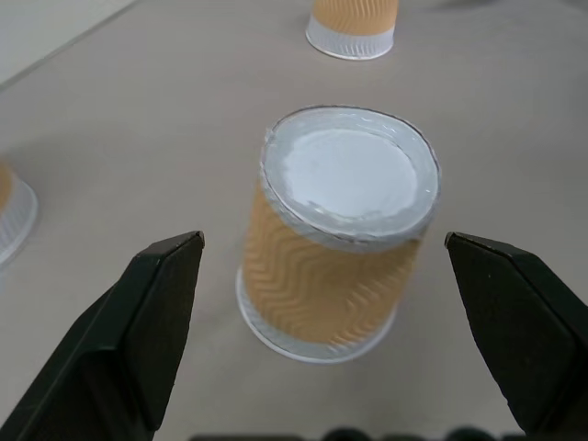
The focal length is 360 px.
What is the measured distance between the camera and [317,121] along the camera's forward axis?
121 millimetres

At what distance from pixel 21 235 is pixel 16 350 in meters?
0.06

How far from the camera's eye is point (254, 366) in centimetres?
15.0

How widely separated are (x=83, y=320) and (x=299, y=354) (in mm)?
106

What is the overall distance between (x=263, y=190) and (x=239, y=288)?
0.08m

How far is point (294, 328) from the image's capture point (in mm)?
143

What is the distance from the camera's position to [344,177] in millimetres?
108

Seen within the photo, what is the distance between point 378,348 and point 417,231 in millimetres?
66

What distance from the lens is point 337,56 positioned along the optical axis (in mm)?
284

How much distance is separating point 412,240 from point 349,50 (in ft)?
0.75

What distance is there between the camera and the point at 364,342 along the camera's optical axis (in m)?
0.15

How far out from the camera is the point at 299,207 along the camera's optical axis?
101 millimetres

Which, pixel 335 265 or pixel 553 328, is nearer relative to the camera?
pixel 553 328

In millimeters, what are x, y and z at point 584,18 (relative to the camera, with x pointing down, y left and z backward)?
(-197, -281, -346)

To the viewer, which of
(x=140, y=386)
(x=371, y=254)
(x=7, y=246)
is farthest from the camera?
(x=7, y=246)

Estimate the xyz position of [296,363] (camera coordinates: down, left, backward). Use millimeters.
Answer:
(59, -1, -151)

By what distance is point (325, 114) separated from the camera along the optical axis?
12.2 centimetres

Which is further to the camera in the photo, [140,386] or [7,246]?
[7,246]

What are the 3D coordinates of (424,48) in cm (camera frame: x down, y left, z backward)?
(-14.4, -10.8, -29.6)

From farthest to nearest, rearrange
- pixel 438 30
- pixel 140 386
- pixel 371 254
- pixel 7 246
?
pixel 438 30 → pixel 7 246 → pixel 371 254 → pixel 140 386

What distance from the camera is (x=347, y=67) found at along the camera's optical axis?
27.7cm

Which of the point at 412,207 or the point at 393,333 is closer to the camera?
the point at 412,207

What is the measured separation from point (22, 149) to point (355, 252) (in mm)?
219
